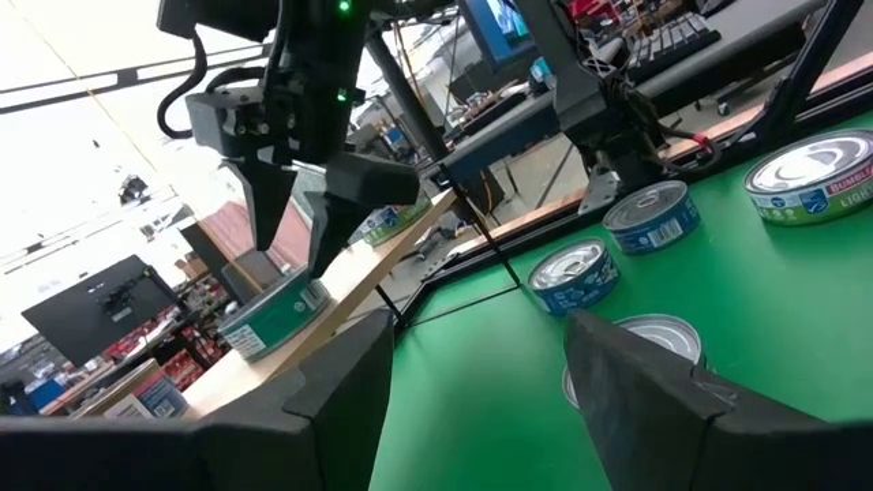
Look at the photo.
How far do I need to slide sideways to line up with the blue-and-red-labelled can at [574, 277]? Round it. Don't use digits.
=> Eleven centimetres to the right.
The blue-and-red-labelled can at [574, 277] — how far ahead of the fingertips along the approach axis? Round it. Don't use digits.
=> Twenty-eight centimetres.
